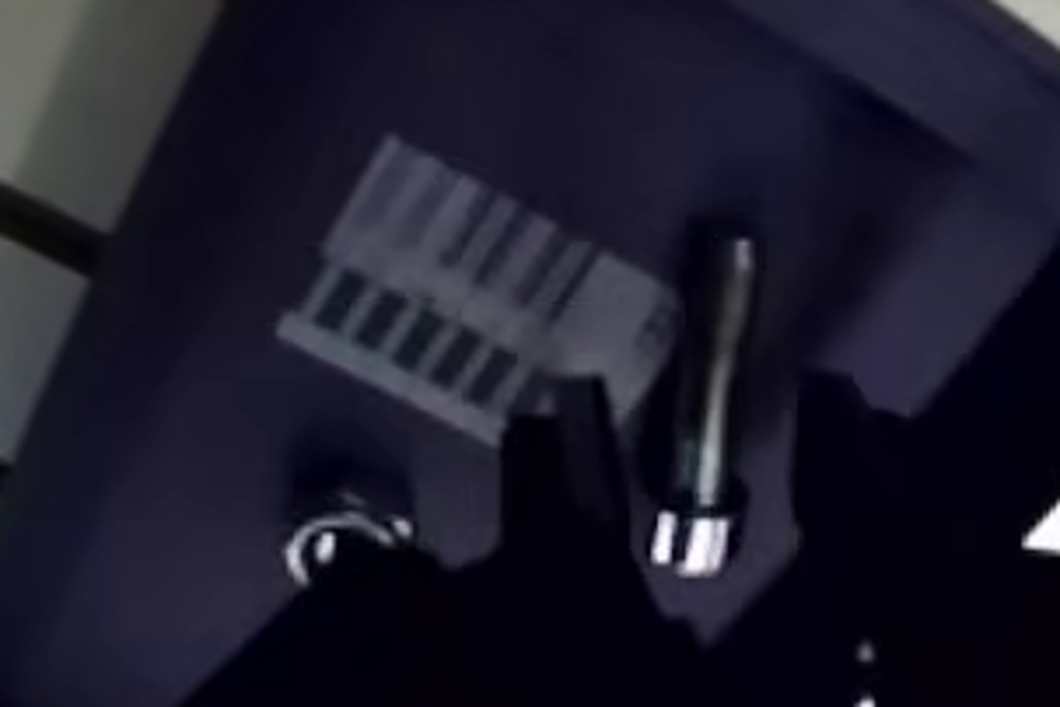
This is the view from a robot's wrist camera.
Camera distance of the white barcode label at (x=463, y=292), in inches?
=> 7.3
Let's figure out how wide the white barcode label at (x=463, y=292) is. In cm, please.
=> 5.0
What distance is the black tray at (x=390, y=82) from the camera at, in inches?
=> 6.7
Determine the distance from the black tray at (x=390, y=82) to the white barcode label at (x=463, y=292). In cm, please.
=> 3.2
